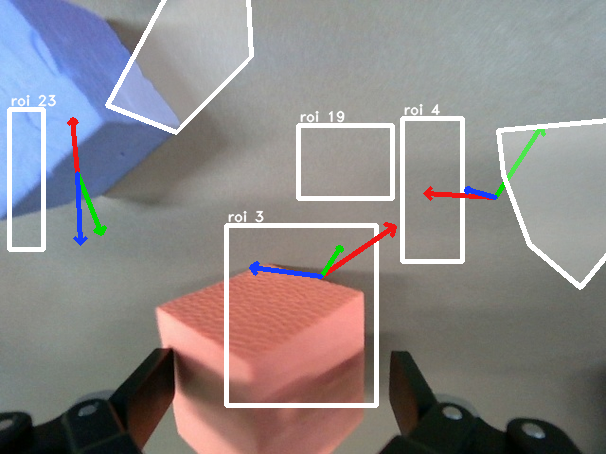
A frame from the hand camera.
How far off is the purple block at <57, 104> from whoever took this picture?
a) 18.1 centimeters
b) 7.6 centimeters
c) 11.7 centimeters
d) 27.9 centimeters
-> c) 11.7 centimeters
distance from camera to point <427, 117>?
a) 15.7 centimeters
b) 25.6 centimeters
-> a) 15.7 centimeters
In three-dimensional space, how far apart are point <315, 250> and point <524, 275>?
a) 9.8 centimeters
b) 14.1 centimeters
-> a) 9.8 centimeters
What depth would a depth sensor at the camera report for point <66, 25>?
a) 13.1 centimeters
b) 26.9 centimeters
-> a) 13.1 centimeters
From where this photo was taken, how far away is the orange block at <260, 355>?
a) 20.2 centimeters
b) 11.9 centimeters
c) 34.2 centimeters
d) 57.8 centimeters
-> b) 11.9 centimeters
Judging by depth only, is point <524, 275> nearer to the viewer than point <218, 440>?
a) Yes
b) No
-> b) No
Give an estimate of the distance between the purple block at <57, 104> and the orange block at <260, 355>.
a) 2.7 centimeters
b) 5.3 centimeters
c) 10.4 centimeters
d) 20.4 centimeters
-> c) 10.4 centimeters
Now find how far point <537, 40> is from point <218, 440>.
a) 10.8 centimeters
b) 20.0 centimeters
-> b) 20.0 centimeters
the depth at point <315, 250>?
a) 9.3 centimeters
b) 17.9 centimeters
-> b) 17.9 centimeters
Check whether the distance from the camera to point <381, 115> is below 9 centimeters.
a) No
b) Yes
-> a) No
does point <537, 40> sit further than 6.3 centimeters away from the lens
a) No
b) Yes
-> b) Yes
